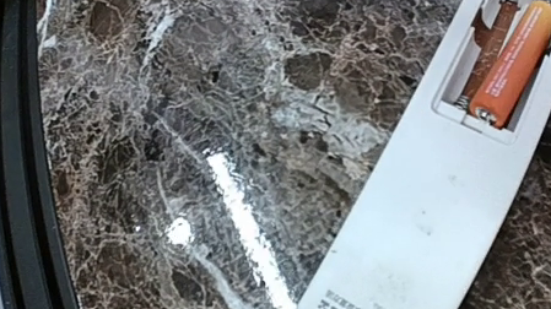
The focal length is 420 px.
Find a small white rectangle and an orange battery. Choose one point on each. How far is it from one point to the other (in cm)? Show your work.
Small white rectangle: at (394, 278), depth: about 9.7 cm
Orange battery: at (495, 101), depth: about 9.8 cm
Offset across the image: about 5.1 cm
Depth offset = 9.8 - 9.7 = 0.1 cm
Total distance = sqrt(offset across the image^2 + depth offset^2) = sqrt(5.1^2 + 0.1^2) = 5.1 cm
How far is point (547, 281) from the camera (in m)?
0.104
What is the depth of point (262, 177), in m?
0.138
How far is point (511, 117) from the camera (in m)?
0.104
